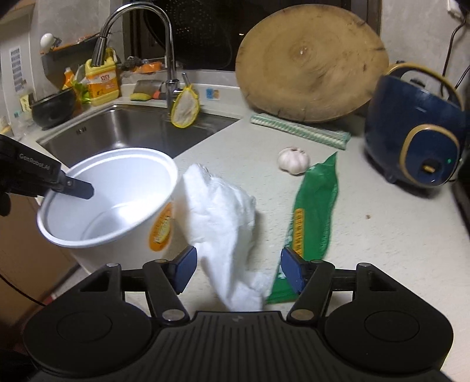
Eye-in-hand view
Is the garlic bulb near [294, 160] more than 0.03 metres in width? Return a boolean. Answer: True
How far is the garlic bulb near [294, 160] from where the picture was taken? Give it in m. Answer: 0.323 metres.
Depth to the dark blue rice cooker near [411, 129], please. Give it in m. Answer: 0.245 metres.
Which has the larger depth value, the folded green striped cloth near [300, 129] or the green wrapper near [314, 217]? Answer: The folded green striped cloth.
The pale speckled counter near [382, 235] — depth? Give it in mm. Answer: 239 millimetres.
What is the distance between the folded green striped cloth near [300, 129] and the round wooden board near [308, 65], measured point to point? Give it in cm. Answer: 16.6 centimetres.
